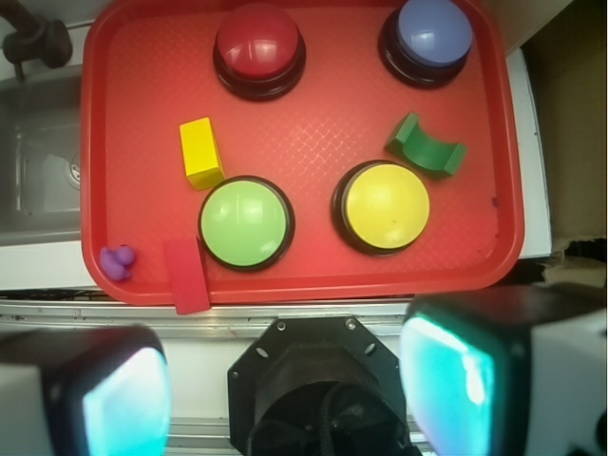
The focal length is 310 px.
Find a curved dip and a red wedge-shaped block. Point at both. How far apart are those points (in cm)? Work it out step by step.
Curved dip: pixel (427, 146), depth ≈ 27.8 cm
Red wedge-shaped block: pixel (187, 276), depth ≈ 26.6 cm
Difference across the image ≈ 24.0 cm
Depth difference = 27.8 − 26.6 = 1.2 cm
Distance = √(difference across the image² + depth difference²) = √(24.0² + 1.2²) = 24.0 cm
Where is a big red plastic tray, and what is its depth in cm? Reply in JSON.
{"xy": [305, 284], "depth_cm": 28.5}
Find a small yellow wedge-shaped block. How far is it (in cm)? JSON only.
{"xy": [201, 153], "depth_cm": 27.3}
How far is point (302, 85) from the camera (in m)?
0.297
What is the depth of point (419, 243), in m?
0.292
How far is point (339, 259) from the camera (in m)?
0.290
